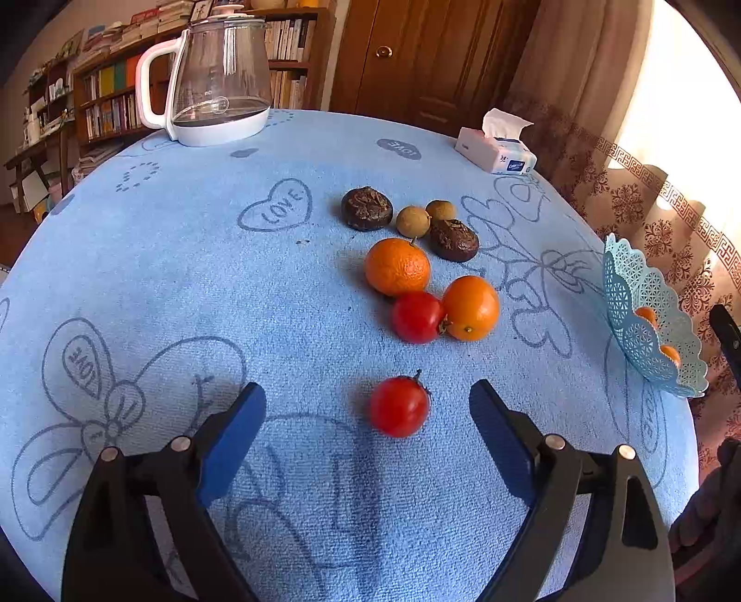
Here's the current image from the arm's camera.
How far is the lone red tomato at (x=399, y=406) from where the picture was taken? In cm, please. Roughly is fine. Roughly 11 cm.
Hey, how wide's the lone red tomato at (x=399, y=406)? In cm, please. Roughly is fine. Roughly 3 cm.
Which of the dimpled mandarin at (x=397, y=266) and the tissue box at (x=498, y=151) is at the front, depth-wise? The dimpled mandarin.
For this image, determine the depth of the blue tablecloth at (x=195, y=287). In cm, please. Roughly is fine. Roughly 15 cm.
